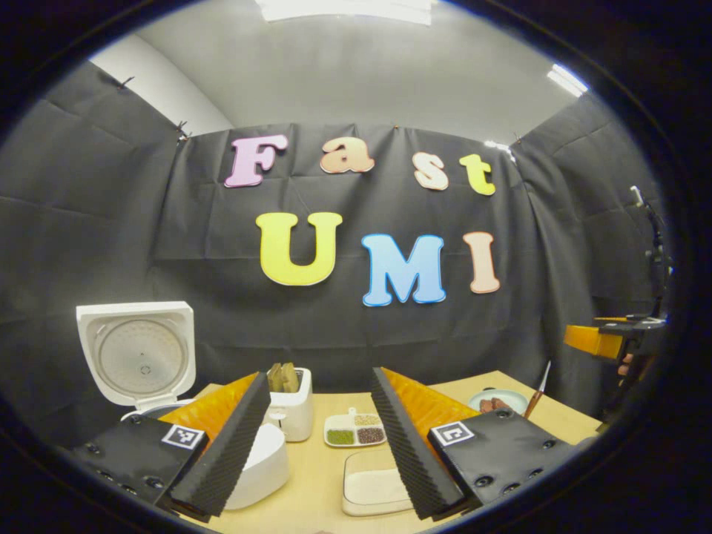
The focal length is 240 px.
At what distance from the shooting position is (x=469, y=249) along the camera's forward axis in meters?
1.064

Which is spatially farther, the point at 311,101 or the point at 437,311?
the point at 311,101

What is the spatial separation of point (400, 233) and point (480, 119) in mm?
2205

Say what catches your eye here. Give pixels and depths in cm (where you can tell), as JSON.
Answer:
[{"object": "shallow rice tray", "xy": [371, 489]}, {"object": "rice cooker", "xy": [264, 463]}, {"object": "spoon handle", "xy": [535, 400]}, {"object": "white toaster", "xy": [291, 403], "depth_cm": 46.5}]

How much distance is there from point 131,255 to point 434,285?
54.67 inches

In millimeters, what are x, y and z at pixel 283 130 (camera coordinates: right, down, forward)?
(-373, -887, 1090)

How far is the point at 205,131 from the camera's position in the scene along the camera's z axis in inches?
77.93

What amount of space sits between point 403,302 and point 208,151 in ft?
4.548

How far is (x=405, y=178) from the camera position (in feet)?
3.538

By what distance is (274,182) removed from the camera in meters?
1.020

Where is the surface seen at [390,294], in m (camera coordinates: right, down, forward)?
(0.149, 0.133, 0.997)

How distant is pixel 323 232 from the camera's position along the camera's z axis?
988mm

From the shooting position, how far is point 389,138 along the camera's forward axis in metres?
1.114

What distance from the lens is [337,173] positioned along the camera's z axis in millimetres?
1051

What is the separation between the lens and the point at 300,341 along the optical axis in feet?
3.008

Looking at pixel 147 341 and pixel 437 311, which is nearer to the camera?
pixel 147 341

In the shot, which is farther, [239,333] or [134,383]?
[239,333]

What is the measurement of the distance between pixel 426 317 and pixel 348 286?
37.6cm
